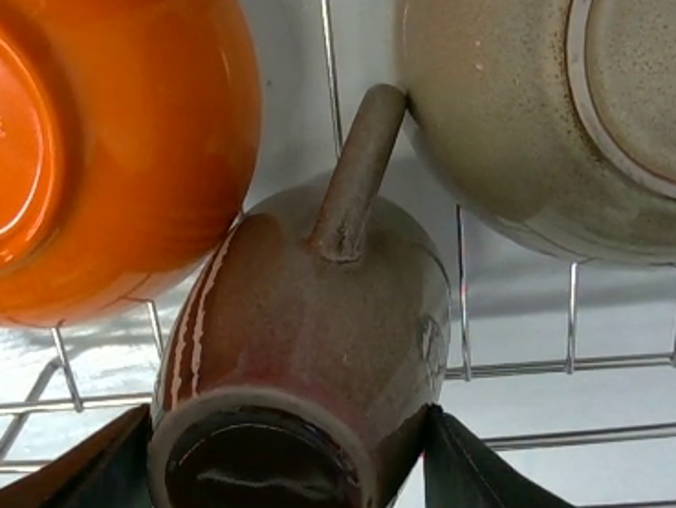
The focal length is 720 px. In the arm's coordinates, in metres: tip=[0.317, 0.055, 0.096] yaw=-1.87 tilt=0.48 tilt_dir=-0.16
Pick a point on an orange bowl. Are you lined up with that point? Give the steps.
Orange bowl: at (4, 94)
Where the gripper would land: (289, 428)
Offset right in the picture ~ -0.049 m
Offset up in the picture ~ 0.065 m
Picture right, in the arm's axes = (cos(yaw), sin(yaw)) = (cos(-1.87), sin(-1.87)) = (-0.295, -0.956)
Picture up, in the arm's axes = (-sin(yaw), cos(yaw)) = (0.956, -0.295)
Move = offset right * picture right + offset up * picture up = -0.049 * (-0.295, -0.956) + 0.065 * (0.956, -0.295) = (0.077, 0.028) m
New position = tip + move = (0.317, 0.055) + (0.077, 0.028) = (0.394, 0.083) m
Length of the move = sqrt(0.077**2 + 0.028**2) = 0.082 m
Lined up (within 0.02 m)? 0.082 >= 0.02, so no
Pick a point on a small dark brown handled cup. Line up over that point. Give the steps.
Small dark brown handled cup: at (306, 360)
Where the gripper would land: (289, 428)
Offset right in the picture ~ 0.006 m
Offset up in the picture ~ 0.023 m
Picture right, in the arm's axes = (cos(yaw), sin(yaw)) = (cos(-1.87), sin(-1.87)) = (-0.295, -0.956)
Picture up, in the arm's axes = (-sin(yaw), cos(yaw)) = (0.956, -0.295)
Move = offset right * picture right + offset up * picture up = 0.006 * (-0.295, -0.956) + 0.023 * (0.956, -0.295) = (0.020, -0.013) m
New position = tip + move = (0.317, 0.055) + (0.020, -0.013) = (0.337, 0.042) m
Length of the move = sqrt(0.020**2 + (-0.013)**2) = 0.024 m
Lined up before the move (within 0.02 m)? 0.024 >= 0.02, so no
